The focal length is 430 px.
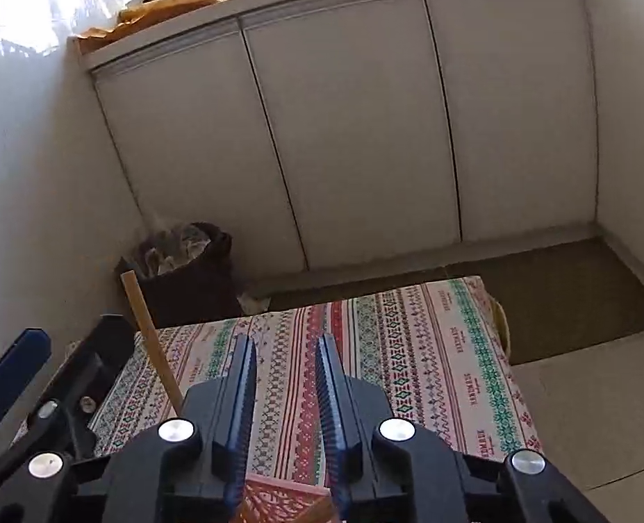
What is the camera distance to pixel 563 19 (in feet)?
2.42

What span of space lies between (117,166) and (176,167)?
0.513 feet

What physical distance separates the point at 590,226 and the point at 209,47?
1060mm

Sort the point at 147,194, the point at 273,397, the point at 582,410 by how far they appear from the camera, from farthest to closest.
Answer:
the point at 147,194 → the point at 582,410 → the point at 273,397

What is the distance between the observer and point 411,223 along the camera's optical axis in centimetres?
102.7

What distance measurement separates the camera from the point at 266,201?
1011 mm

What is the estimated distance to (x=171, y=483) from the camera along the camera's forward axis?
0.07 metres

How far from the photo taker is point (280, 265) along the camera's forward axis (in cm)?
110.7

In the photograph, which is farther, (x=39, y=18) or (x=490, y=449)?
(x=39, y=18)

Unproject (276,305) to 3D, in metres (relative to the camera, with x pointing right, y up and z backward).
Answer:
(-0.120, -0.118, -1.126)

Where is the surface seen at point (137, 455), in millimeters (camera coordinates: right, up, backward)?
(-33, -36, -68)

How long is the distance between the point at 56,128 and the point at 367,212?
0.73 meters

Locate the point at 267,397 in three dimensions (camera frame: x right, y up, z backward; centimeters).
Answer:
(-5.7, -14.6, -44.1)

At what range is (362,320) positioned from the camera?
517 millimetres

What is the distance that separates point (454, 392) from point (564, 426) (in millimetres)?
409

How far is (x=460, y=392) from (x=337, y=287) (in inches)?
29.00

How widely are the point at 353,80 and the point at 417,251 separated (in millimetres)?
452

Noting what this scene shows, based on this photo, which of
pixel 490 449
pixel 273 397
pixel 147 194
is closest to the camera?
pixel 490 449

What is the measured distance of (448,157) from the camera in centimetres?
93.5

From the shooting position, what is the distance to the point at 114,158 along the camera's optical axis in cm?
94.8

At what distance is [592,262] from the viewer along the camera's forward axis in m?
0.96

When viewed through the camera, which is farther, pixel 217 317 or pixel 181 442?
pixel 217 317

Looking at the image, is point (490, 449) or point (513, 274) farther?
point (513, 274)
